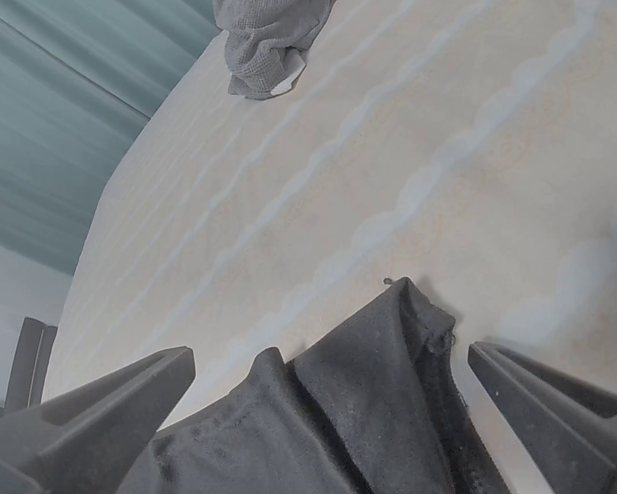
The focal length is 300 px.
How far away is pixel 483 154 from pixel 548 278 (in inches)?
2.39

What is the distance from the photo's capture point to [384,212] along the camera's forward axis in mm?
144

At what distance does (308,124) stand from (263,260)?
110mm

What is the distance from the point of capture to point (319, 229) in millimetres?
170

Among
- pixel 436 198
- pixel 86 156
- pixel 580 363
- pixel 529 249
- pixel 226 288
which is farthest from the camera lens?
pixel 86 156

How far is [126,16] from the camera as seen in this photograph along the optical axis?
0.989m

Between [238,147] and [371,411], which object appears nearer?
[371,411]

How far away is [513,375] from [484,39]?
6.75 inches

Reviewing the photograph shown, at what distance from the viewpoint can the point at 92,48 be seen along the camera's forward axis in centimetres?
105.1

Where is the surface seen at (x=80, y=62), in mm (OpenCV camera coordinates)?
(-1122, -838, 1077)

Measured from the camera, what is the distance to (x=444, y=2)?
0.541 feet

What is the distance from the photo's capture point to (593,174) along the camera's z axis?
0.265 feet

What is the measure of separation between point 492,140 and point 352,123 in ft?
0.312

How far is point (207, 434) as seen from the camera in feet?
0.526

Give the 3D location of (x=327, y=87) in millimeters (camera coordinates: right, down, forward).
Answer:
(15, -130, 224)

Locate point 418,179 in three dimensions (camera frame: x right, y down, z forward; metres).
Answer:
(0.053, -0.032, 0.136)

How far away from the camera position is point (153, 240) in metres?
0.376

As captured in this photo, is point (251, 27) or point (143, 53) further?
point (143, 53)

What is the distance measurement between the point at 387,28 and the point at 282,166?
0.144 meters

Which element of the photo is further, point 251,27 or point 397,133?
point 251,27

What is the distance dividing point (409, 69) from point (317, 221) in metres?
0.114

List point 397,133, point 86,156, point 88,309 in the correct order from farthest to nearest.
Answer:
point 86,156 → point 88,309 → point 397,133

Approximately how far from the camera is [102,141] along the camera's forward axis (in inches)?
55.56
